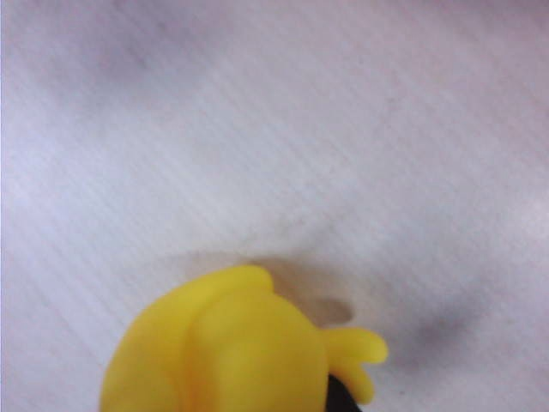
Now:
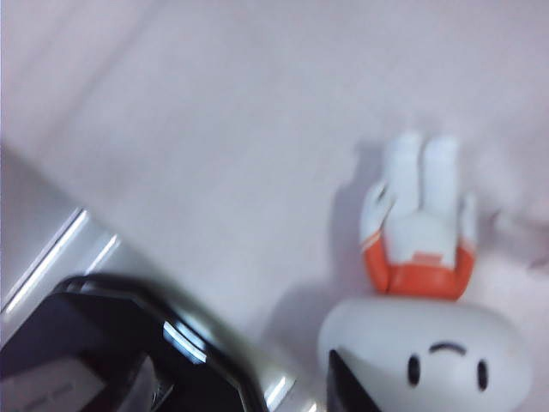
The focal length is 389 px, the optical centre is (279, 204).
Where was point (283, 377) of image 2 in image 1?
out of view
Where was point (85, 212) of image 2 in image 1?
out of view
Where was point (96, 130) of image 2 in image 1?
out of view
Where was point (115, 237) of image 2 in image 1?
out of view
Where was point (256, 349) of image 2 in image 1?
out of view
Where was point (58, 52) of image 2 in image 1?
out of view
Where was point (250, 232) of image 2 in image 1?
out of view
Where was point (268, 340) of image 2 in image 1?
out of view
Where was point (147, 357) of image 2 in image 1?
on the gripper
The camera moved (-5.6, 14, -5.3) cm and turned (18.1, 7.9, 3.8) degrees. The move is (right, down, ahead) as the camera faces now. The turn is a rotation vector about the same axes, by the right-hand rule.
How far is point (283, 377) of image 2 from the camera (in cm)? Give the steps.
In image 1: out of view, so can't triangulate
Estimated depth: about 13.4 cm
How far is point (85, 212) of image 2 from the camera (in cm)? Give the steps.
In image 1: out of view, so can't triangulate
Estimated depth: about 13.9 cm
